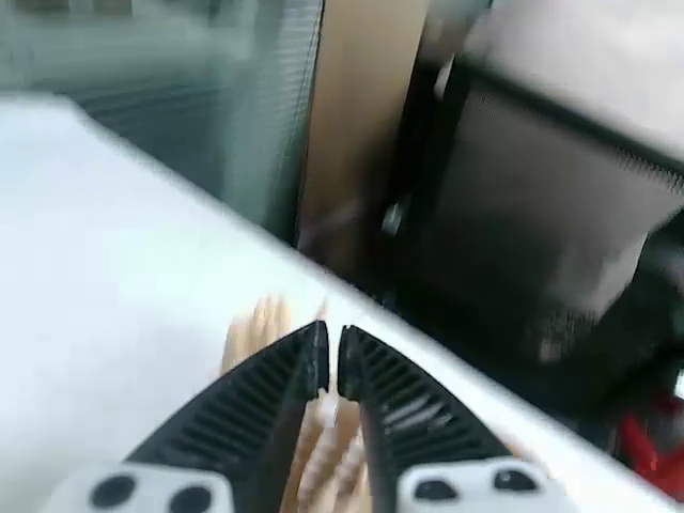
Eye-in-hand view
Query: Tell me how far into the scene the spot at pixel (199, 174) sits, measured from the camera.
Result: 1014 mm
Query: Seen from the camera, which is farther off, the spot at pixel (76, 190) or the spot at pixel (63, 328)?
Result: The spot at pixel (76, 190)
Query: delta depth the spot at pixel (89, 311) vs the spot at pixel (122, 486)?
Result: 327 mm
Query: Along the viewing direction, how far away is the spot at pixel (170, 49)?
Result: 815 mm
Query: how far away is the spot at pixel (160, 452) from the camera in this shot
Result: 85 mm
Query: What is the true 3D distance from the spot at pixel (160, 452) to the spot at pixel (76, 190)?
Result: 508 mm
